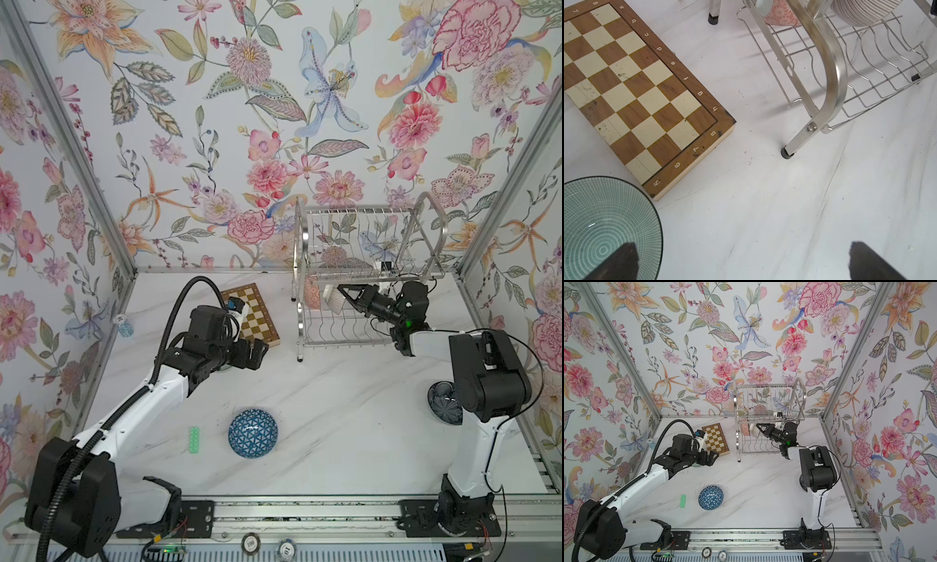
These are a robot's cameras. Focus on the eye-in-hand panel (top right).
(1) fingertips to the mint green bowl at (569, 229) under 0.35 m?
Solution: yep
